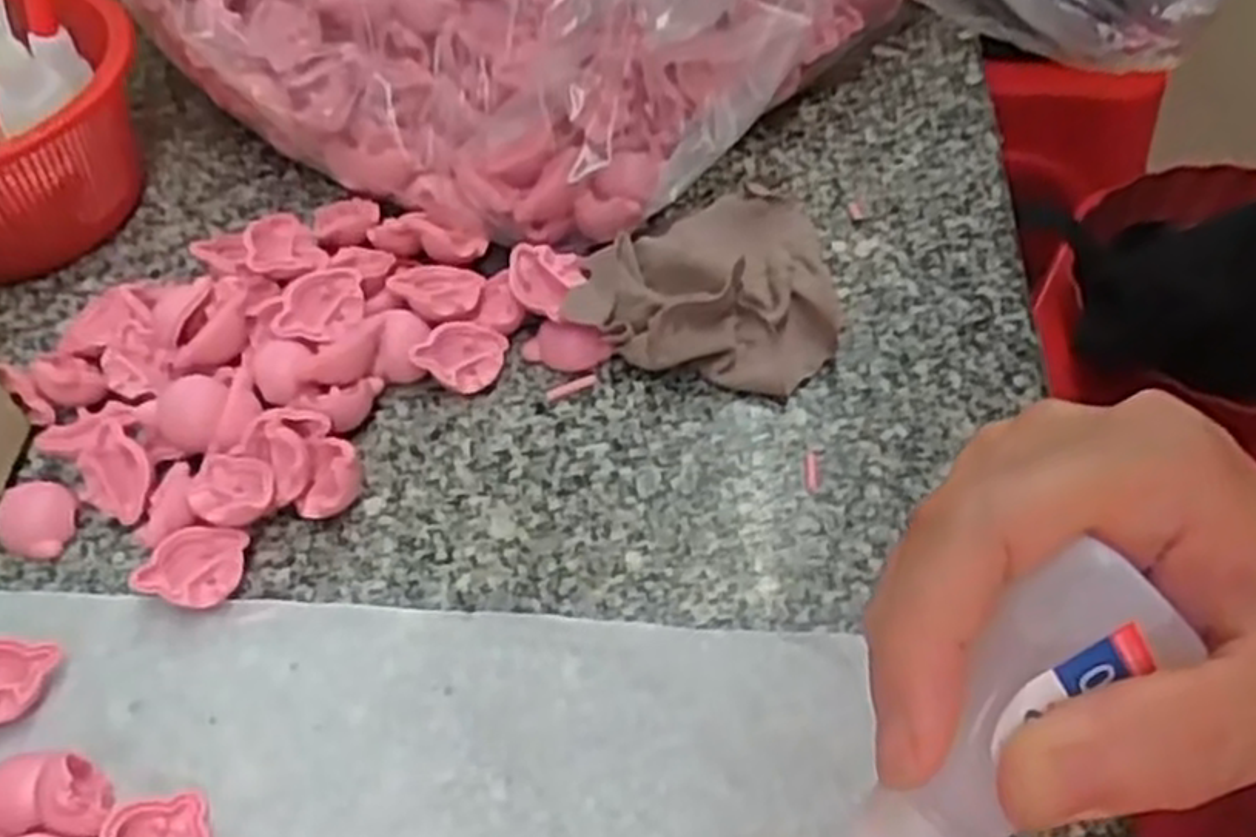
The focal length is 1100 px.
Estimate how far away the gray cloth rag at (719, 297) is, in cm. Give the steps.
Endpoints: (562, 306), (840, 306)
True size ≈ 11.3 cm
Size in pixels = 840 - 562 = 278 px
Distance = focal length · true size / size in pixels = 1100 · 11.3 / 278 = 44.7 cm
